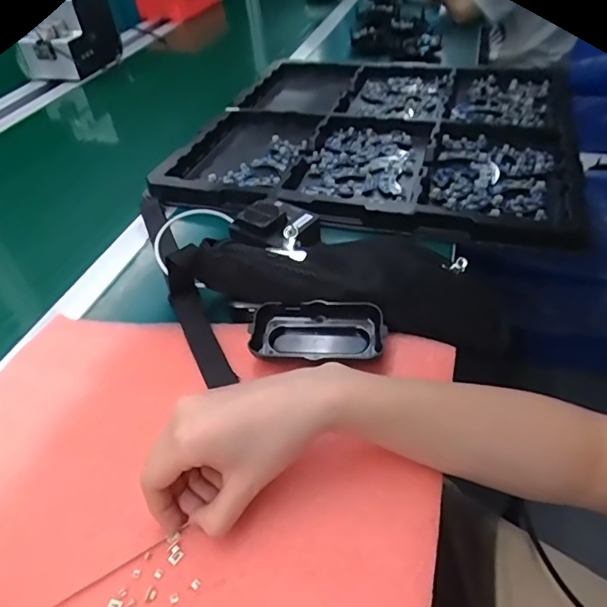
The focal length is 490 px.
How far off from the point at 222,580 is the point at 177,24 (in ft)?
4.995

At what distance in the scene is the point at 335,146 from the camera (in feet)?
2.385

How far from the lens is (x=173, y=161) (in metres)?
0.681

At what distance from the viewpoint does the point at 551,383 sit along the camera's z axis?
51.18 inches

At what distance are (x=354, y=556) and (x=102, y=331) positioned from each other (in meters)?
0.304

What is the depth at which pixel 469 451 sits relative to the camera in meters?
0.319

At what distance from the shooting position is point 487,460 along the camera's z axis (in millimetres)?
322

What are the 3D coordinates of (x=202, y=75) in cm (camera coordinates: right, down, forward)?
(-29.7, -66.7, 143.1)

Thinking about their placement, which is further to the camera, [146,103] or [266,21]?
[266,21]

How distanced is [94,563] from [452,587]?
0.407m

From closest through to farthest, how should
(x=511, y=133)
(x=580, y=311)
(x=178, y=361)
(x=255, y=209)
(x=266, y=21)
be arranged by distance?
1. (x=178, y=361)
2. (x=255, y=209)
3. (x=511, y=133)
4. (x=580, y=311)
5. (x=266, y=21)

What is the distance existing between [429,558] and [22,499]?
0.279 metres

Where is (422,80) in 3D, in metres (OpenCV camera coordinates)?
(0.221, -0.413, 0.909)

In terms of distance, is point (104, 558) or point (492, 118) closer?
point (104, 558)

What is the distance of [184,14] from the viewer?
1404 mm

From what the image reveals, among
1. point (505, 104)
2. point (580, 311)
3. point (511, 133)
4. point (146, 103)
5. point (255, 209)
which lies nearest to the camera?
point (255, 209)

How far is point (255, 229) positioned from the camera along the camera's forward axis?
52.0 centimetres

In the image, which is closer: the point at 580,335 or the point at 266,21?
the point at 580,335

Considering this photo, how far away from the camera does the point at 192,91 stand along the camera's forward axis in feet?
4.538

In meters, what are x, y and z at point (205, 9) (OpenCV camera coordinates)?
(-0.285, -0.850, 1.417)

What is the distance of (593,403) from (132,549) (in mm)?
1352

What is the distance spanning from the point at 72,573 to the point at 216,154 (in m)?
0.598

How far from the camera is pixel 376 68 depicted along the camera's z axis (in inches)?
36.35
